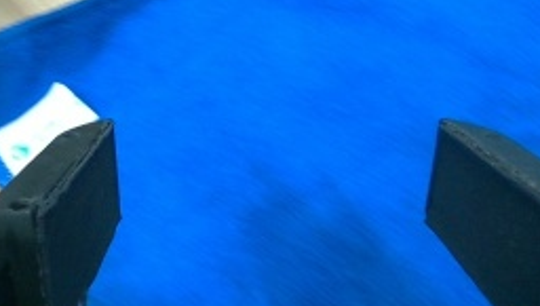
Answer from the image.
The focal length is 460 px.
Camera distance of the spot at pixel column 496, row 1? 182 millimeters
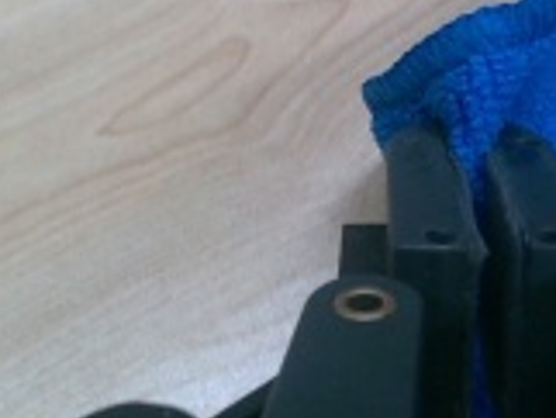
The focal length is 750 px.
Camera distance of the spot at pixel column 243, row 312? 142 millimeters
